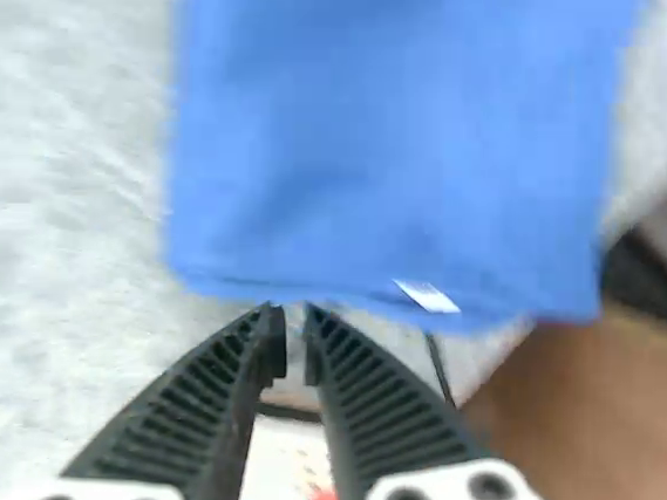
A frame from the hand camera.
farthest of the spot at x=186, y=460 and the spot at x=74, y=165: spot at x=74, y=165
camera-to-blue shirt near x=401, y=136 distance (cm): 23
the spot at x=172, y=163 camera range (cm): 23
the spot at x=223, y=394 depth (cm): 10
